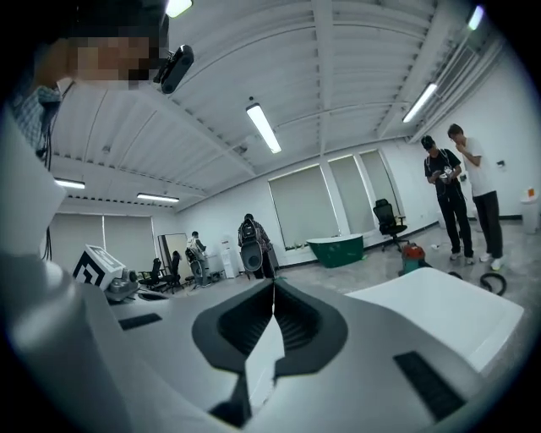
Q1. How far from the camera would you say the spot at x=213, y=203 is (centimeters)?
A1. 398cm

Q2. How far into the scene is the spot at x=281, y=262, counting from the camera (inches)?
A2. 130in

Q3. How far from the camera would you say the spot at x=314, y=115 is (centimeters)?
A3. 169cm

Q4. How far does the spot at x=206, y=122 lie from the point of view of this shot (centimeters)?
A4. 156cm

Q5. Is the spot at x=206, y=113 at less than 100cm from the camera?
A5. no

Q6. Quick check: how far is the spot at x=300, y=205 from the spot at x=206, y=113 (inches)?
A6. 112in

